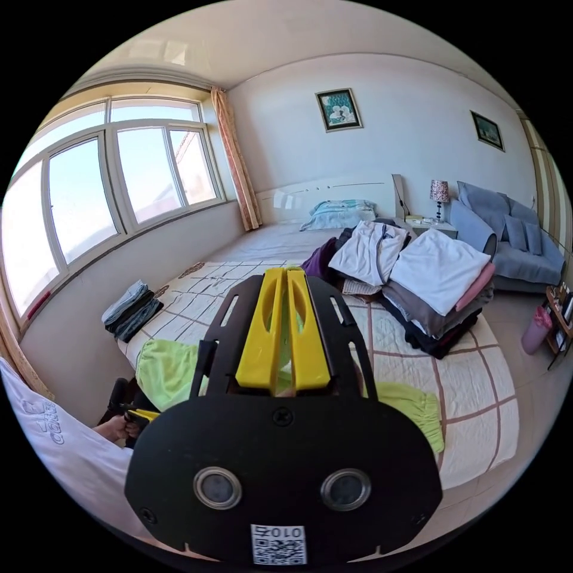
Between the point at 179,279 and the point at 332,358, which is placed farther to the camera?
the point at 179,279

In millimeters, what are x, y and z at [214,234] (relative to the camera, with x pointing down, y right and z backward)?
(-689, -851, -1767)

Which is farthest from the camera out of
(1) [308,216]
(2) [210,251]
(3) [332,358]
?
(1) [308,216]

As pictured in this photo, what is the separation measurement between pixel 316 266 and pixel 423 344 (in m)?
0.469

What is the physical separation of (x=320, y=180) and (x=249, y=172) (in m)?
1.053

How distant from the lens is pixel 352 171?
5.260 ft

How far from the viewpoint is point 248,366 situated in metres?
0.064

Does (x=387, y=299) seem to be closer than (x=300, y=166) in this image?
Yes

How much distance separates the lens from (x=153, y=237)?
1.146 meters

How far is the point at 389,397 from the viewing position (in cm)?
29.5

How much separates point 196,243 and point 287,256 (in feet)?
3.539

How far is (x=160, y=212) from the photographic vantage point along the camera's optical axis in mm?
1343

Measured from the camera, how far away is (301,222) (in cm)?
202.2

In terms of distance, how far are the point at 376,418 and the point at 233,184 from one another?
2.513 meters

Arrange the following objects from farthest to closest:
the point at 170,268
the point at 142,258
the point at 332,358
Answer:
the point at 170,268 → the point at 142,258 → the point at 332,358

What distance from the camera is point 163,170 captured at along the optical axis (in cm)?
124.3

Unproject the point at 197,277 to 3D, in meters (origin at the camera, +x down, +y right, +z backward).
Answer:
(-0.124, -0.721, -1.215)

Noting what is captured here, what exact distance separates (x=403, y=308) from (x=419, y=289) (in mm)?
75

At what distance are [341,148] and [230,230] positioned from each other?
1.747 metres

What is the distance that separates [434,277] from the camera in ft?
1.091

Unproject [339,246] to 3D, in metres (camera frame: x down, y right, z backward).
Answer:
(-0.206, 0.232, -0.699)

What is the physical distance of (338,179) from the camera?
5.637 feet

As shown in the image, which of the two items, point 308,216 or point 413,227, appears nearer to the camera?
point 413,227
